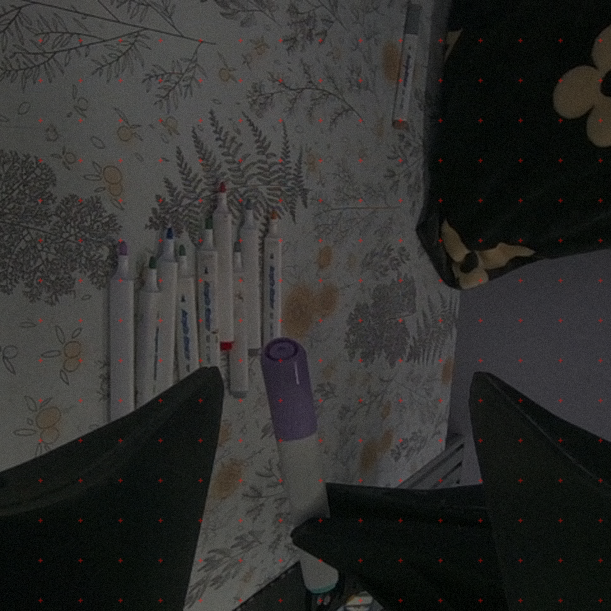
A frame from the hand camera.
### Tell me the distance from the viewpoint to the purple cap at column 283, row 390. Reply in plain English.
It's roughly 15 cm from the lens.

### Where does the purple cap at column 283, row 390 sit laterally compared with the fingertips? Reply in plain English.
About 2 cm left.

